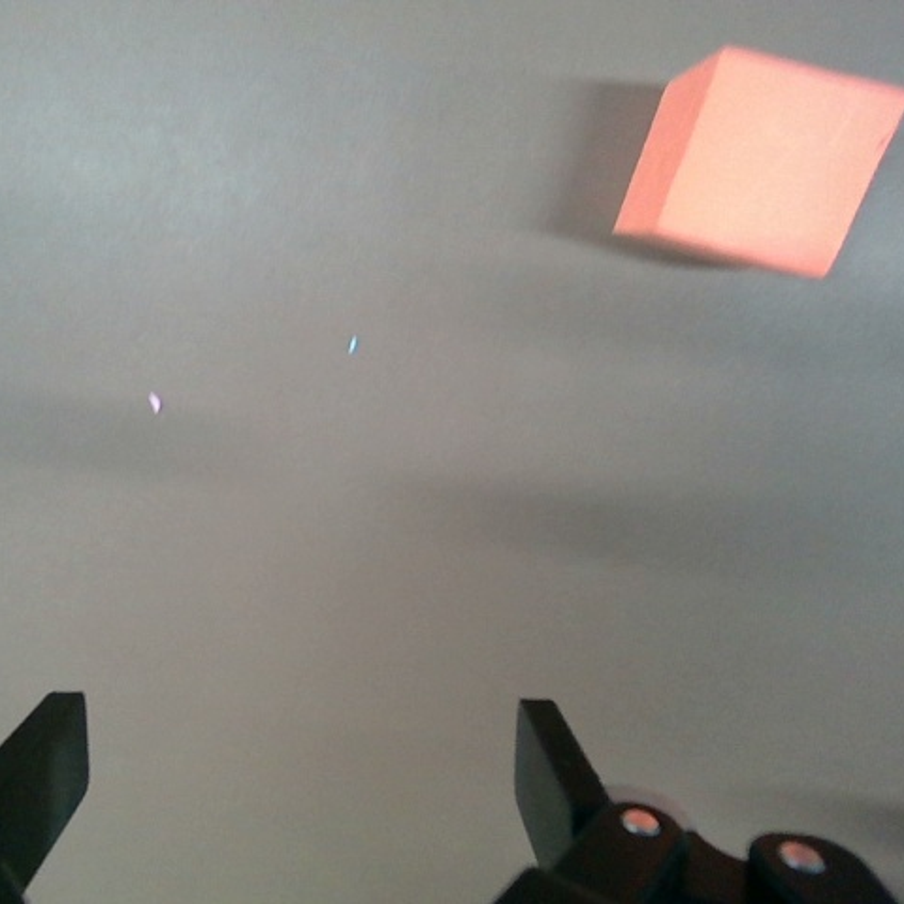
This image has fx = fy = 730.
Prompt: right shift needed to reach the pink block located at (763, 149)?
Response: Yes

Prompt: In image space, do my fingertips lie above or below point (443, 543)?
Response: Below

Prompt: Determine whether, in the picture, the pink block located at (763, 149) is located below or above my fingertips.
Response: Above

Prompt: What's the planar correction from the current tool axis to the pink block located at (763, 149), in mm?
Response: right: 148; up: 158

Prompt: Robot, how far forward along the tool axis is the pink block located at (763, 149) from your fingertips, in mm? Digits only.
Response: 91

